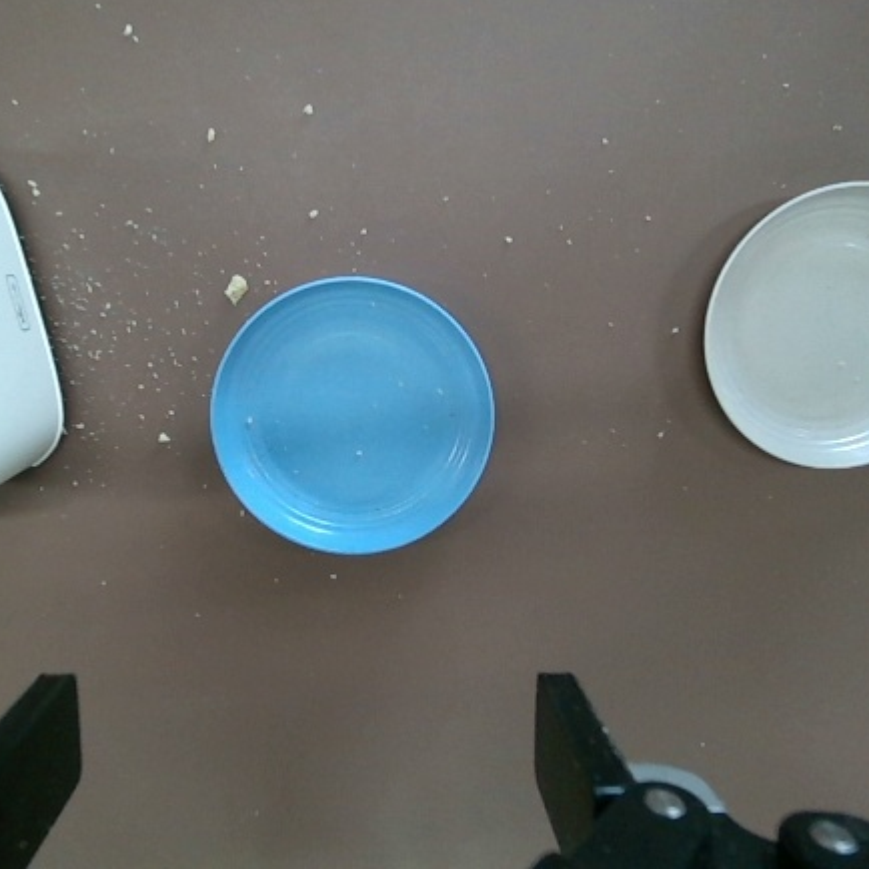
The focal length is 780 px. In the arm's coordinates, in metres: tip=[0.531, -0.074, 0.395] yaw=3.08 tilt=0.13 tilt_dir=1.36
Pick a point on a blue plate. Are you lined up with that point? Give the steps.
Blue plate: at (349, 399)
Spot straight below the gripper: (355, 365)
Error right in the picture ≈ -0.005 m
Error up in the picture ≈ -0.024 m
Picture right, in the arm's axes = (cos(yaw), sin(yaw)) = (cos(3.08), sin(3.08)) = (-0.998, 0.062)
Picture up, in the arm's axes = (-sin(yaw), cos(yaw)) = (-0.062, -0.998)
Move = error right * picture right + error up * picture up = -0.005 * (-0.998, 0.062) + (-0.024) * (-0.062, -0.998) = (0.006, 0.024) m
Target = tip + move = (0.531, -0.074) + (0.006, 0.024) = (0.537, -0.050) m
Distance to move = sqrt(0.006^2 + 0.024^2) = 0.025 m
Lined up (within 0.02 m)? 0.025 >= 0.02, so no
